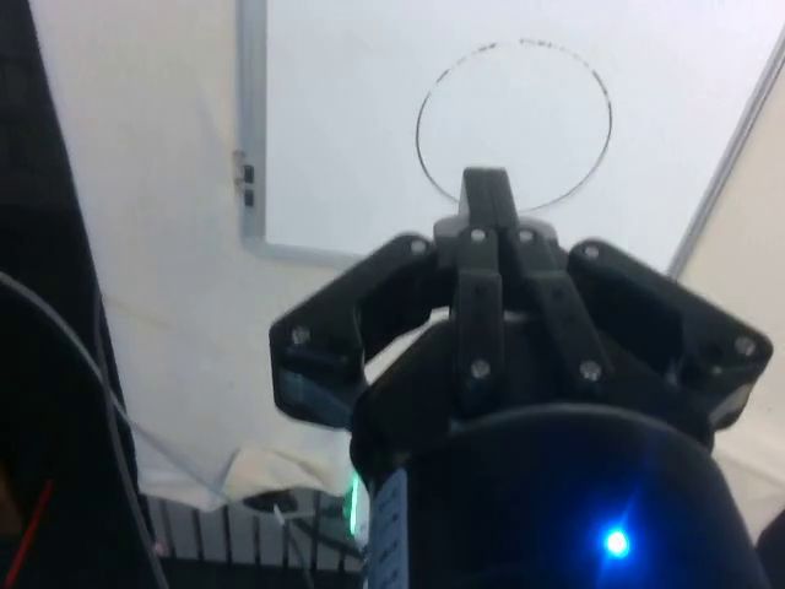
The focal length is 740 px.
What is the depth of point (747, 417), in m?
0.81
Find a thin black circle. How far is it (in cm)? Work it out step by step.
Pixel: (516, 123)
Edge pixels: (421, 106), (610, 139)
Size in the image = √((610 - 421)² + (139 - 106)²) = 192 px
Actual size ≈ 15.1 cm
Distance from the camera = focal length × actual size / size in the image = 740 × 15.1 / 192 = 58.2 cm
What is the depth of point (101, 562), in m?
1.08
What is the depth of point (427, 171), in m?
0.62
